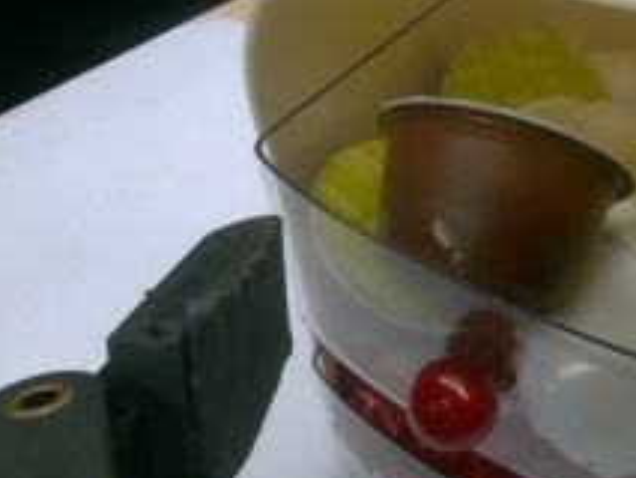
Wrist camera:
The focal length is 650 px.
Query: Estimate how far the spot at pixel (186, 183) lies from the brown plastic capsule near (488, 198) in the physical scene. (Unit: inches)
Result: 11.9
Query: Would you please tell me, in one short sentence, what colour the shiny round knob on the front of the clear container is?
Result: The knob is red.
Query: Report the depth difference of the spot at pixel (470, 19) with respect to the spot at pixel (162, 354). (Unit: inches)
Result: 4.5
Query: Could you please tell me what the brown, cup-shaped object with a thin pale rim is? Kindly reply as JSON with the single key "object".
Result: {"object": "coffee capsule"}
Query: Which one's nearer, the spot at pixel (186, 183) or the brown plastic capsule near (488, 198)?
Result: brown plastic capsule near (488, 198)
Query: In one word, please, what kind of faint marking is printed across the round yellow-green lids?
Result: Lettering
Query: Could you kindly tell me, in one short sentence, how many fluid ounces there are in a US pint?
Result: There are 16 US fluid ounces in a US pint.
